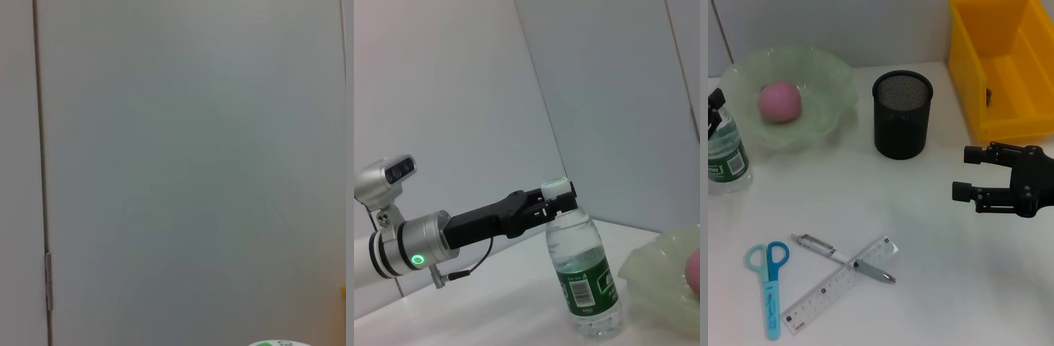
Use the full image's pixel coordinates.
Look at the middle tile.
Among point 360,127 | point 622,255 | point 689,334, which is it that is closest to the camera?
point 689,334

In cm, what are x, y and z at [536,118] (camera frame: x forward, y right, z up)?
(93.0, 2.1, 11.6)

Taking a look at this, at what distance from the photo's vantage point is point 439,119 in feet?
2.769

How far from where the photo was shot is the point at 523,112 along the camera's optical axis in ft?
3.006

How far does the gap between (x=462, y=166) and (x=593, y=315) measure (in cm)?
47.0

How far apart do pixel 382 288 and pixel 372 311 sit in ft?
0.138

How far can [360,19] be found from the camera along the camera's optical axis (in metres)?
0.779

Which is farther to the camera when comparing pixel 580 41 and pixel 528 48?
pixel 528 48

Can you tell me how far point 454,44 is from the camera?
85.0 centimetres

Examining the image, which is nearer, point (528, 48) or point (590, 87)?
point (590, 87)

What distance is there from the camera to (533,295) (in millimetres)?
640

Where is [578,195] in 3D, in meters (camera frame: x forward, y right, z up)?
(0.942, 0.112, -0.048)

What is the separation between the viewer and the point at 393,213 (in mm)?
509

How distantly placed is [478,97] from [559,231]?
18.63 inches

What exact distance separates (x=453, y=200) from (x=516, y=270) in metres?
0.199

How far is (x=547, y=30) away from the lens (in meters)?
0.822

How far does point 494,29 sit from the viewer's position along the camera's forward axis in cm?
88.3

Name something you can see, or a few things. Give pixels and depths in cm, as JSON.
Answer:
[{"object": "bottle", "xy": [585, 282], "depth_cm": 46.9}]
